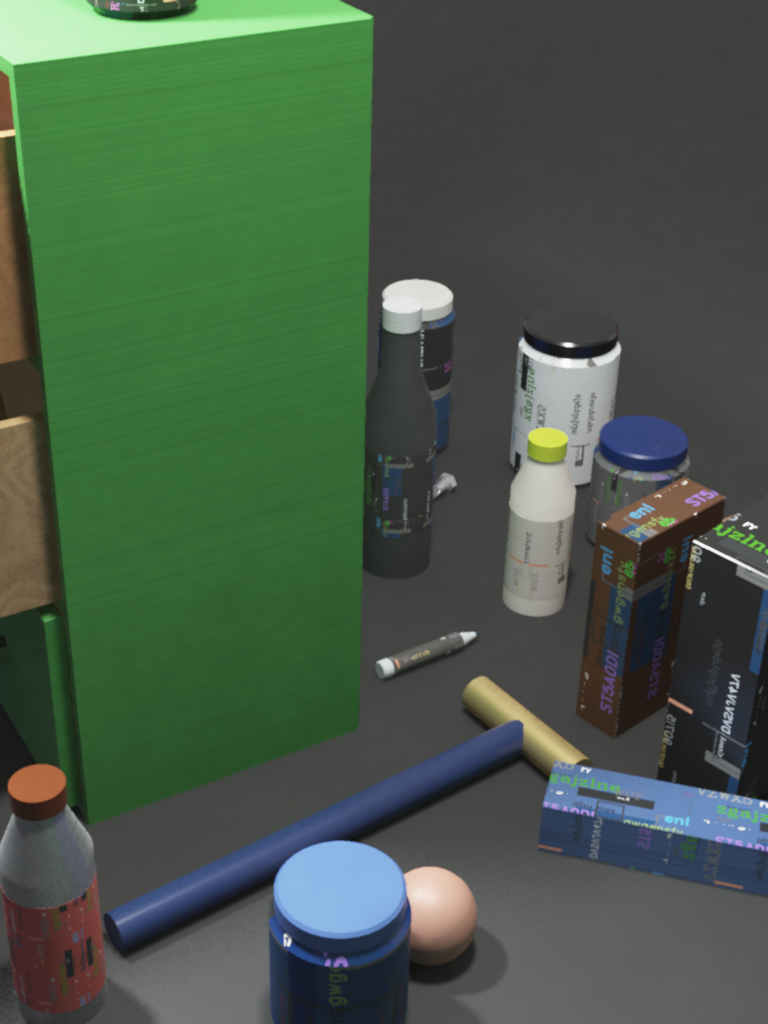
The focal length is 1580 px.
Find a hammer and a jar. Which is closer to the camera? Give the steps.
Hammer: at (350, 814), depth ≈ 101.8 cm
Jar: at (339, 937), depth ≈ 82.9 cm
Depths: 82.9 < 101.8
Closer to the camera: jar
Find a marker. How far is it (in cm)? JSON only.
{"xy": [423, 654], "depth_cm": 118.4}
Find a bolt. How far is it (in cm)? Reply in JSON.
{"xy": [444, 484], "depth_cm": 139.8}
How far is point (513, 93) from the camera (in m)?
2.424
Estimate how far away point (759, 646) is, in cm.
96.9
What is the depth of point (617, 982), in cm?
93.5
